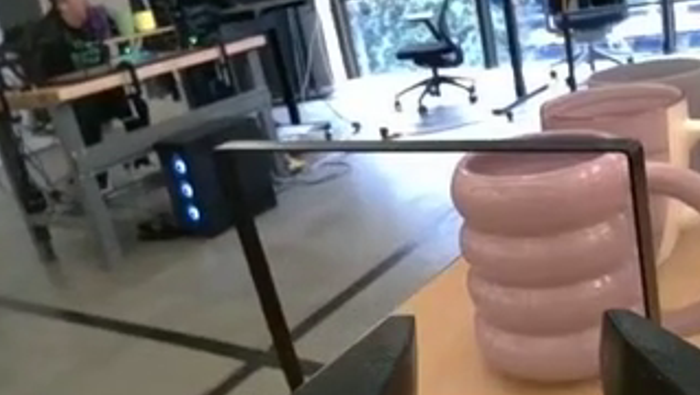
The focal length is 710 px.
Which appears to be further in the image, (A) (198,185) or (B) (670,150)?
(A) (198,185)

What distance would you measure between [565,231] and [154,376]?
88.82 inches

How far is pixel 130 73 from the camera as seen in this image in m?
3.083

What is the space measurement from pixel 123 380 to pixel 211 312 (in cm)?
43.5

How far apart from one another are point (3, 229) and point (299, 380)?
4.641 m

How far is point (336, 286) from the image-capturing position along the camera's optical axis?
2706 mm

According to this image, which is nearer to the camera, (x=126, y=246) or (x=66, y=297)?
(x=66, y=297)

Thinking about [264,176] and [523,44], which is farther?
[523,44]

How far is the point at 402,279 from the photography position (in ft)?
8.540

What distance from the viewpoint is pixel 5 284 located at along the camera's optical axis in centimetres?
358.1

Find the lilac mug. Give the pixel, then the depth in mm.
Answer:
(576, 257), 297 mm

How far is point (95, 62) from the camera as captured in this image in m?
3.261

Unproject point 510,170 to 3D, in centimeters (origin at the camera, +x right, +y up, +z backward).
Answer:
(7.1, 1.2, -30.9)

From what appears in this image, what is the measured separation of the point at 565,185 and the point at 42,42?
10.879 ft

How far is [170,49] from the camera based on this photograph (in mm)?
3502

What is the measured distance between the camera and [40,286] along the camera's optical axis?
3474 mm

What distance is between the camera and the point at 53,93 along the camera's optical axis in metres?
2.994

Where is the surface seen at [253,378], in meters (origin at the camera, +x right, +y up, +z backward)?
(-0.286, -0.553, -2.203)
